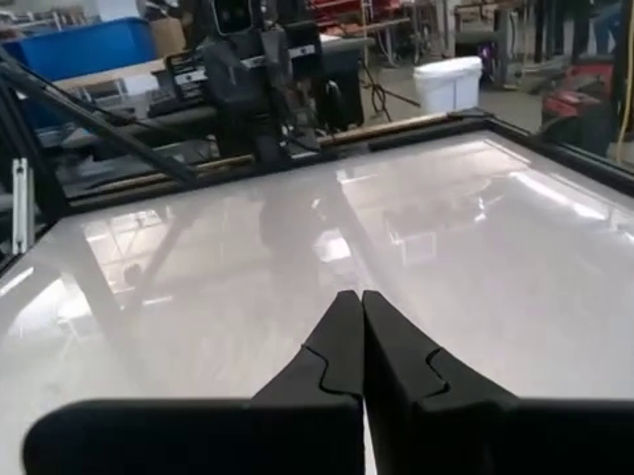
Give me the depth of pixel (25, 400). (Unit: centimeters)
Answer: 33.2 cm
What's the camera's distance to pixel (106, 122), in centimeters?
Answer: 65.8 cm
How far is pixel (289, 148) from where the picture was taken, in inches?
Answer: 28.4 in
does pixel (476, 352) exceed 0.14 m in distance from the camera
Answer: yes
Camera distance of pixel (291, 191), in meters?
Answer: 0.635 m
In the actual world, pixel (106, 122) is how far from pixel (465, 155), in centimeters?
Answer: 55.0 cm
